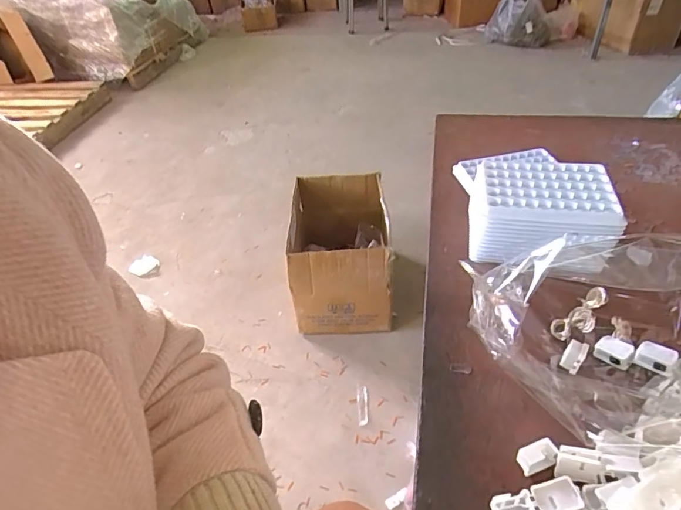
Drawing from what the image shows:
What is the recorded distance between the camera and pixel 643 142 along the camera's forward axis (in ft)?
2.08

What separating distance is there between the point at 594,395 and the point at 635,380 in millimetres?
36

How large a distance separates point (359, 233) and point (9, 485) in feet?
3.56

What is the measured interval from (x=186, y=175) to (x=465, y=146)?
162.7 centimetres

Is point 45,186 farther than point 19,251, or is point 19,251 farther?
point 45,186

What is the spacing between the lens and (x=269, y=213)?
1.73 m

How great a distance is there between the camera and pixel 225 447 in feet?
0.93

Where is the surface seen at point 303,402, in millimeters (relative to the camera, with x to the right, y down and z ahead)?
(-98, 389, 1173)

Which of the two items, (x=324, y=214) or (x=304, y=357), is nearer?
(x=304, y=357)

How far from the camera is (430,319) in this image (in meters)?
0.42

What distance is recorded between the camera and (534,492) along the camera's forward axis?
0.30 metres

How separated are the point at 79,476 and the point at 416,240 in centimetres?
159.7

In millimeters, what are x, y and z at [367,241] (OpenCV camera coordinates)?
(73, -35, 1185)

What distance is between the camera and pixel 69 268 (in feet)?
0.70

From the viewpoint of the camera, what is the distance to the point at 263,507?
248mm

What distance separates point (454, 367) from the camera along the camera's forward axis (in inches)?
15.21

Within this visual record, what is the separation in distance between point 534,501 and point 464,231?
28.4cm

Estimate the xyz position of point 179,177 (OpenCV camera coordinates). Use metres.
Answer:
(-0.734, -0.356, 2.036)

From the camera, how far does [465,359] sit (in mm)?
390

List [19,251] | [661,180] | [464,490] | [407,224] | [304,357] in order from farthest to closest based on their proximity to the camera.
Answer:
[407,224] > [304,357] > [661,180] > [464,490] > [19,251]

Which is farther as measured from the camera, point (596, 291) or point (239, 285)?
point (239, 285)

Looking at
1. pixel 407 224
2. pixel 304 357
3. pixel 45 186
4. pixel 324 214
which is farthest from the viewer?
pixel 407 224

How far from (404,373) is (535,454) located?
35.64 inches
